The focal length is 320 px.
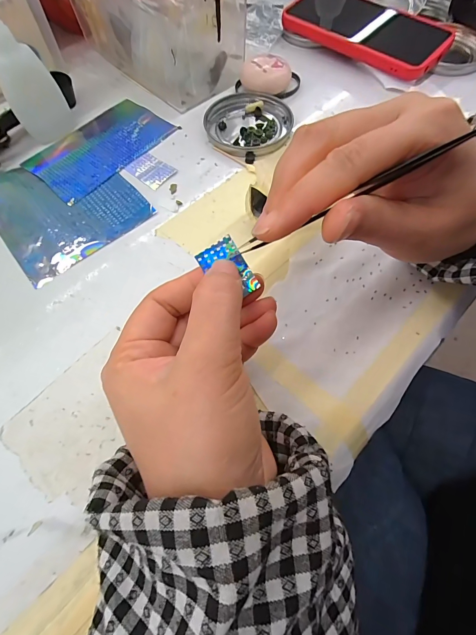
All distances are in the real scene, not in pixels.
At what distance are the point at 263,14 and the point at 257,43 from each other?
1.72 inches

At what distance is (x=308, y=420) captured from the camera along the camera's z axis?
18.4 cm

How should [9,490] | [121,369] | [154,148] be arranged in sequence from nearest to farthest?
[121,369] < [9,490] < [154,148]

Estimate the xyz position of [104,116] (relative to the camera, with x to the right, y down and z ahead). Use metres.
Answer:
(-0.128, -0.192, 0.308)

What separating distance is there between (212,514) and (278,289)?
0.506ft

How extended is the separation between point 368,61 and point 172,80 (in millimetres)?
197

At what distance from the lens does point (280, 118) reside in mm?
304

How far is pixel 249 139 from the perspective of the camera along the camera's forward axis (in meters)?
0.289

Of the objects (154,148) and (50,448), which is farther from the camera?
(154,148)

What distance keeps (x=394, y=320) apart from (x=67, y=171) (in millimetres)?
289

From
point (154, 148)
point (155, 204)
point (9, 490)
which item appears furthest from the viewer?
point (154, 148)

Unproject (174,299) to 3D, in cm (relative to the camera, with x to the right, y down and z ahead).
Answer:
(-3.1, -0.9, 15.6)

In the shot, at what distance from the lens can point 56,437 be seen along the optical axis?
0.185 m

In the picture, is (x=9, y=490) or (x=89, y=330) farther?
(x=89, y=330)

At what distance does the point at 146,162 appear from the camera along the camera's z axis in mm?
283

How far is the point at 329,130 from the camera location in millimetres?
132

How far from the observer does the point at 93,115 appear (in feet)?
1.037

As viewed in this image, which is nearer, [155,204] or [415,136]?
[415,136]

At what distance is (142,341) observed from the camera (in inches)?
5.70

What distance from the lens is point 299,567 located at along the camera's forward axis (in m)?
0.103

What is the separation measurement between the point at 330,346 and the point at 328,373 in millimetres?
18

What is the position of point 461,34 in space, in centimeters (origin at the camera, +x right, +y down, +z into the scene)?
(24.1, -30.4, 34.6)

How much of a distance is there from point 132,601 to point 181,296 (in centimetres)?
11.8
